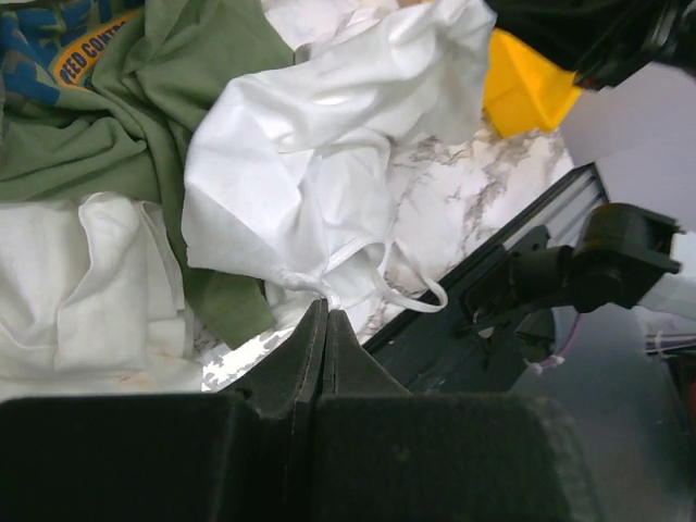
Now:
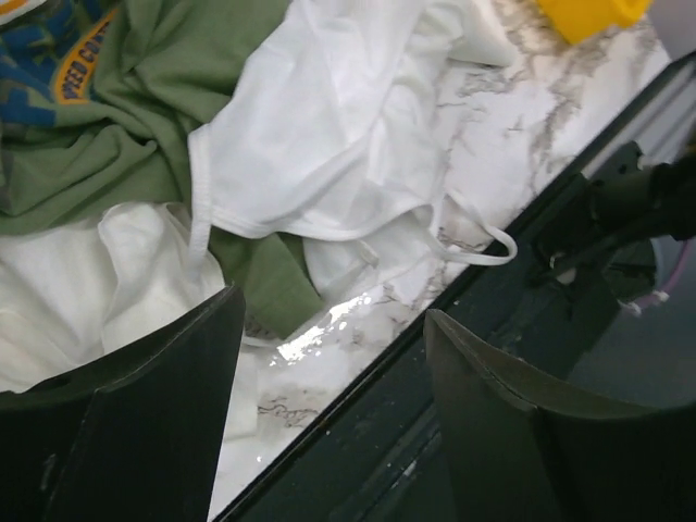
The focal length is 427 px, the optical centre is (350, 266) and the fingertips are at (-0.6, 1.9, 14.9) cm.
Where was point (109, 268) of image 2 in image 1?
[79, 252]
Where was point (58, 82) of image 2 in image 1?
[57, 67]
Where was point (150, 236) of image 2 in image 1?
[126, 229]
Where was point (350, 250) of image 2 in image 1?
[305, 277]
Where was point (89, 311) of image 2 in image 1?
[50, 292]
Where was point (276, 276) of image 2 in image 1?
[235, 288]
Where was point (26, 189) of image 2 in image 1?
[14, 157]
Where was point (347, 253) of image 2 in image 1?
[301, 279]
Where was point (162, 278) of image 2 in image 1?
[128, 272]
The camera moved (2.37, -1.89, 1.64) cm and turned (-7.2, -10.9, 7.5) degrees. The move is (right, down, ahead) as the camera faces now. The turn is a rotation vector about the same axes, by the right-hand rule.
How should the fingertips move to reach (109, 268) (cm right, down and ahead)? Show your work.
Same point in image 1: (79, 252)
Lens distortion: small
With the camera's turn undone = (79, 252) rotated by (7.2, 10.9, -7.5) degrees = (177, 229)
Parallax in x = 177 − 109 = 68 px
Pixels from centre = 177 − 350 = -173 px
Depth = (focal length × move right − pixels from centre × move ahead) / parallax = (427 × 2.37 − (-173) × 1.64) / 68 = (1011.99 − (-283.72)) / 68 = 1295.71 / 68 = 19.1 cm
Right of the camera ≈ -11.0 cm
Down from the camera ≈ 0.1 cm
Offset = (right, down, depth) − fingertips = (-11.0, 0.1, 19.1) − (-0.6, 1.9, 14.9) = (-10.4, -1.8, 4.2) cm
Is that point where the fingertips would close? no
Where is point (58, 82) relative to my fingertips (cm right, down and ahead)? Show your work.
Same point in image 1: (57, 67)
Lens distortion: small
With the camera's turn undone = (57, 67) rotated by (7.2, 10.9, -7.5) degrees = (126, 58)
Parallax in x = 126 − 58 = 68 px
Pixels from centre = 126 − 350 = -224 px
Depth = (focal length × move right − pixels from centre × move ahead) / parallax = (427 × 2.37 − (-224) × 1.64) / 68 = (1011.99 − (-367.36)) / 68 = 1379.35 / 68 = 20.3 cm
Right of the camera ≈ -14.1 cm
Down from the camera ≈ -8.9 cm
Offset = (right, down, depth) − fingertips = (-14.1, -8.9, 20.3) − (-0.6, 1.9, 14.9) = (-13.5, -10.8, 5.4) cm
Is that point where the fingertips would close? no
